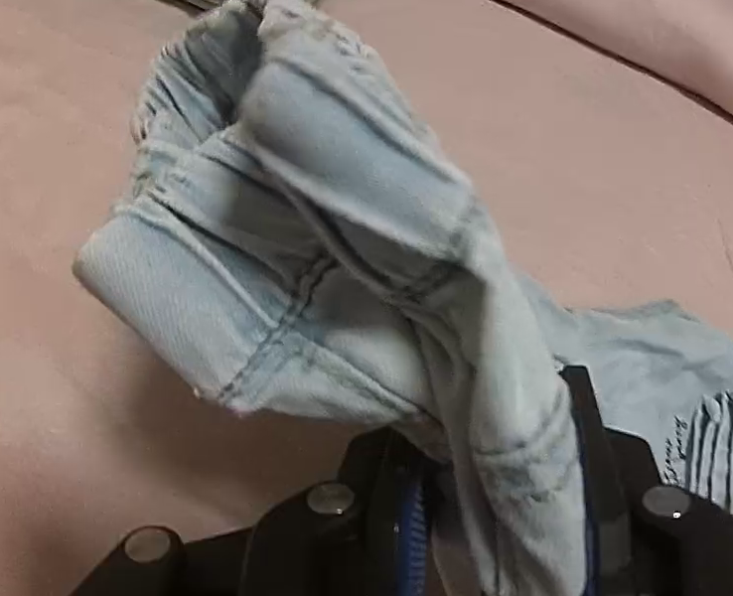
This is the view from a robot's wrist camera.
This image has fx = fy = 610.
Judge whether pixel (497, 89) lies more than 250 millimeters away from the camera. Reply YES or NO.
YES
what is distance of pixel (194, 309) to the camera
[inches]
The range from the camera to pixel (194, 309) is 3.3 inches.
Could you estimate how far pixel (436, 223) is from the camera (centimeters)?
The range from the camera to pixel (436, 223) is 7.6 centimeters.
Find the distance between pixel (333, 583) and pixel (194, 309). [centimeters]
The distance from pixel (333, 583) to pixel (194, 309) is 4.1 centimeters.
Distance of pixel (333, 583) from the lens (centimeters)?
In this image, the depth of pixel (333, 583) is roughly 7.5 centimeters.
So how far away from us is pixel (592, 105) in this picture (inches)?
Looking through the camera, pixel (592, 105) is about 15.7 inches away.
